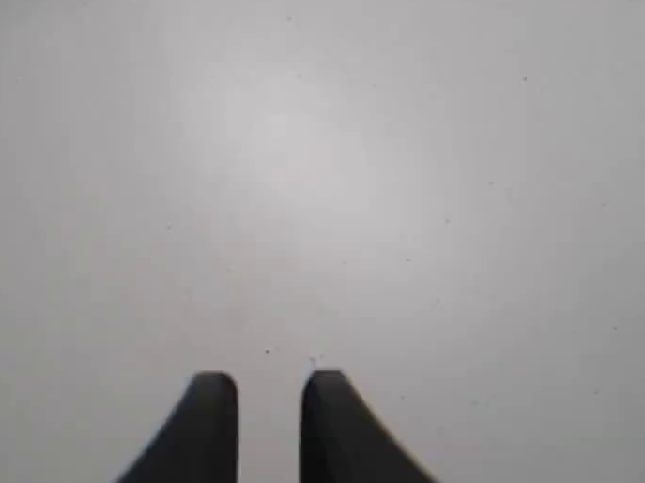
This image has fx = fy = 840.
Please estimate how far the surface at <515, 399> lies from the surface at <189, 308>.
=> Straight line: 11.2 centimeters.
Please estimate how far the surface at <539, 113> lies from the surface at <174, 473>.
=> Straight line: 24.4 centimeters.
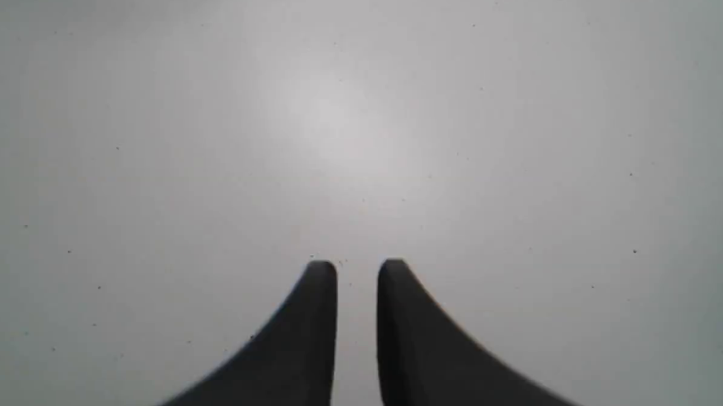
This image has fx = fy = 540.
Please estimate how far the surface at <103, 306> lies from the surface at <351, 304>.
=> Straight line: 12.0 centimeters.
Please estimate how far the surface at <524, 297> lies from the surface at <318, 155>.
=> Straight line: 13.2 centimeters.
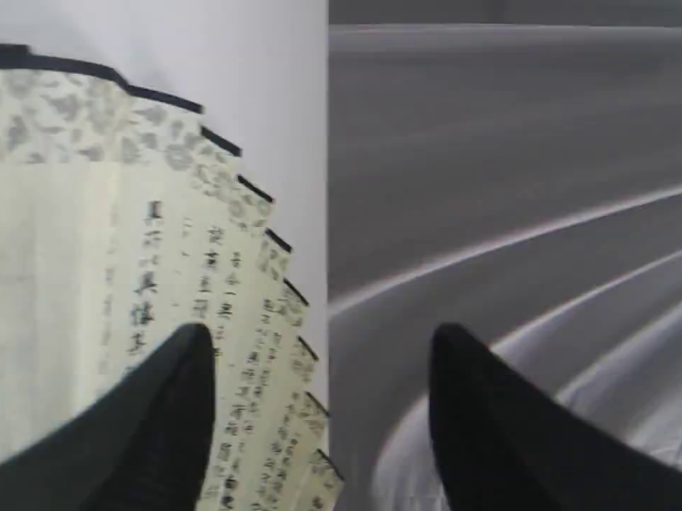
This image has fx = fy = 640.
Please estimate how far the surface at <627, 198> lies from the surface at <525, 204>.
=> Straight line: 19.0 centimeters.
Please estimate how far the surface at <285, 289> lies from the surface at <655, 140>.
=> Straight line: 101.5 centimeters.
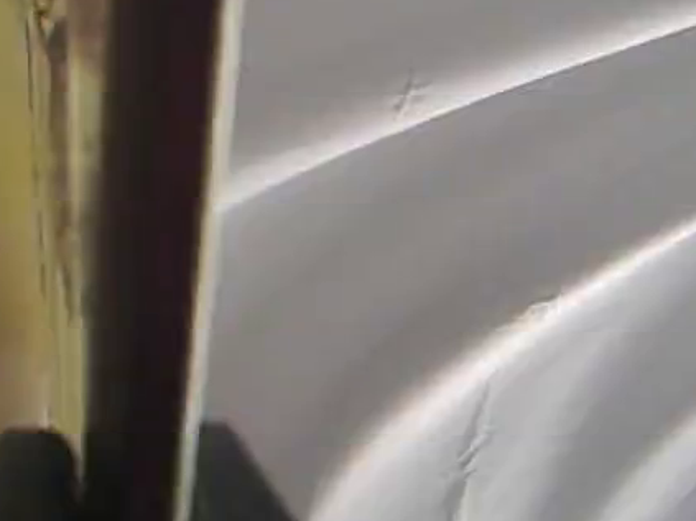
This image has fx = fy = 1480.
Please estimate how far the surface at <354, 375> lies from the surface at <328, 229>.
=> Straight line: 21.7 centimeters.
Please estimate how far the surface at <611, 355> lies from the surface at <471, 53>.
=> Straight line: 42.1 centimeters.
